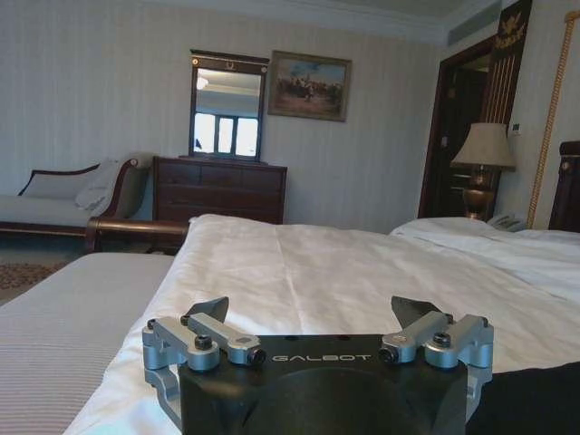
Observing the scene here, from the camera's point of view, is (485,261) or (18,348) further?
(485,261)

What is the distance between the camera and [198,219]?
1689 millimetres

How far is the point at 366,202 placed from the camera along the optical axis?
384.5 cm

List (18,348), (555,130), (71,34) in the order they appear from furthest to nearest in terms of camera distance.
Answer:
1. (71,34)
2. (555,130)
3. (18,348)

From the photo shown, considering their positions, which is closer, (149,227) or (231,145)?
(149,227)

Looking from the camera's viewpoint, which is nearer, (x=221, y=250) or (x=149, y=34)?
(x=221, y=250)

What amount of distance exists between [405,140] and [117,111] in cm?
289.6

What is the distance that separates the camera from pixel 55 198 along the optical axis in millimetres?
3234

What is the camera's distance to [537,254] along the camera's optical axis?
1154 mm

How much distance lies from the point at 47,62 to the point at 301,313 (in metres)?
3.735

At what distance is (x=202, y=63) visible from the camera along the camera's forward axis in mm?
3330

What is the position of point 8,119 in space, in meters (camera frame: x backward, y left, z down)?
(-3.235, 2.588, -0.944)

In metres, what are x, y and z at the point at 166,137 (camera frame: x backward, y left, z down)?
(-3.451, 1.217, -0.825)

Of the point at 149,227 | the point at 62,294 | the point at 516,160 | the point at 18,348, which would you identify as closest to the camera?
the point at 18,348

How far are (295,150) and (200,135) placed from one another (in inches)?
37.36

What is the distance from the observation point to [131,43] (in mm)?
3279

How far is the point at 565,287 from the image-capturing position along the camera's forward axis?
39.51 inches

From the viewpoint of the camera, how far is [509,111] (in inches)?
105.36

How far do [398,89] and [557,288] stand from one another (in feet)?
10.252

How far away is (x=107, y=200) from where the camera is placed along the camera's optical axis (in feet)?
9.143

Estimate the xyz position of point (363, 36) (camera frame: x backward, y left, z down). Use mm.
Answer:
(-3565, -719, -1863)

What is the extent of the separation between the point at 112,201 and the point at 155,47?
1565 millimetres

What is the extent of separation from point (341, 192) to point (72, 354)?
3.217 metres
